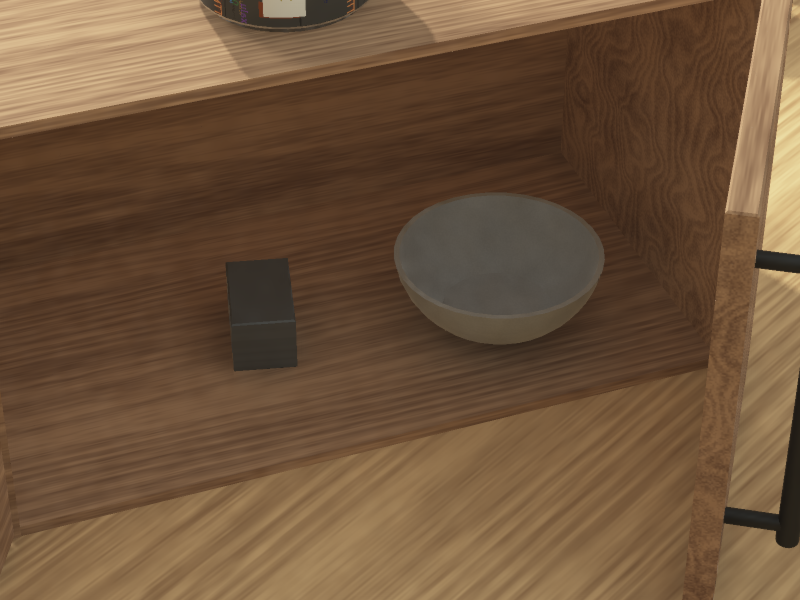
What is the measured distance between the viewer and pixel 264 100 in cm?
123.3

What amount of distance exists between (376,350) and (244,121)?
156mm

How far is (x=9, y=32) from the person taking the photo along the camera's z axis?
100.0cm

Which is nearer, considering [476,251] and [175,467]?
[175,467]

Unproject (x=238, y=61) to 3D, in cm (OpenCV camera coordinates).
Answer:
(-7.1, -10.6, 98.1)

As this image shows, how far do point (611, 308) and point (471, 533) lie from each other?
0.19 m

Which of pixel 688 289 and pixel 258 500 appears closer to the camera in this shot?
pixel 258 500

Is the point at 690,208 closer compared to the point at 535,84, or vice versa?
the point at 690,208

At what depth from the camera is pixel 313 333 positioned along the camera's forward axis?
119.3 centimetres

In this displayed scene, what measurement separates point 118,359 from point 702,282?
1.024 ft

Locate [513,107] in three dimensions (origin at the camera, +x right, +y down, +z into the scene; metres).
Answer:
(0.066, -0.113, 1.297)

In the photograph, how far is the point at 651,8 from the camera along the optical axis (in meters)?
1.02

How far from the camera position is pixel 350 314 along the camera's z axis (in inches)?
47.50

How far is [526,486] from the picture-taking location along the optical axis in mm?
1107

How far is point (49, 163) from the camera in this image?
120.7cm

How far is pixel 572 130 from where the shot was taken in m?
1.30

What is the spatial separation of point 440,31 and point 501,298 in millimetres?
245
